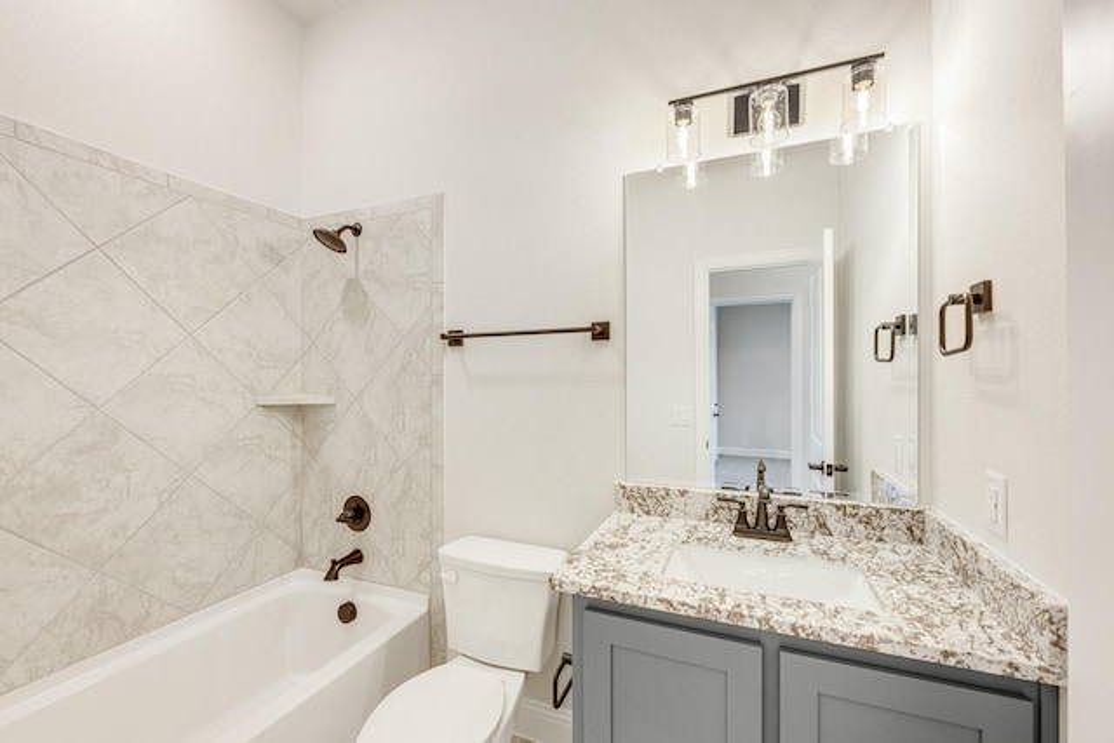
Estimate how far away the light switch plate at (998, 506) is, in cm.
93.8
